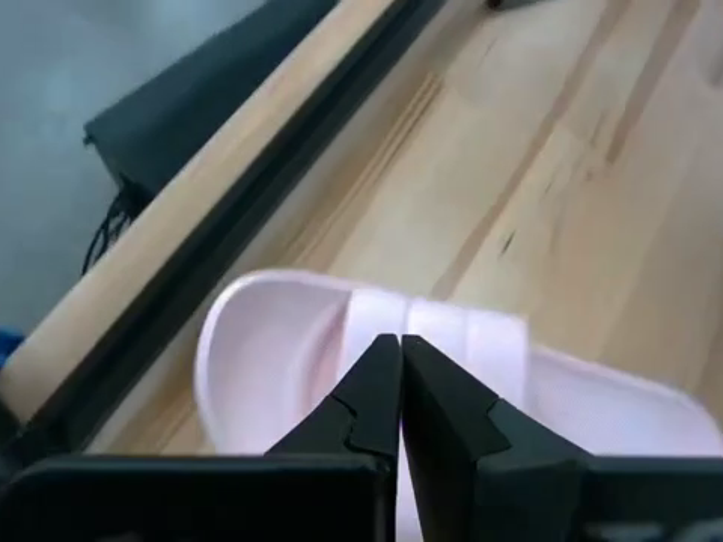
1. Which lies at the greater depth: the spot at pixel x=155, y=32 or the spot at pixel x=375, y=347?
That's the spot at pixel x=155, y=32.
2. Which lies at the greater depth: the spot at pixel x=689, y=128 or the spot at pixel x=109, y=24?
That's the spot at pixel x=109, y=24.
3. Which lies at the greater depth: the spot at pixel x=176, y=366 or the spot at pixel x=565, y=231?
That's the spot at pixel x=565, y=231.
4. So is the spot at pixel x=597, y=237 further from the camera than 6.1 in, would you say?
yes
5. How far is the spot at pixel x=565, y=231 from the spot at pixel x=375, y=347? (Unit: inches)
Best guess: 8.4 in.
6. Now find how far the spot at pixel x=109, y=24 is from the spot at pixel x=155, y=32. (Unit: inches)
The distance is about 4.1 in.
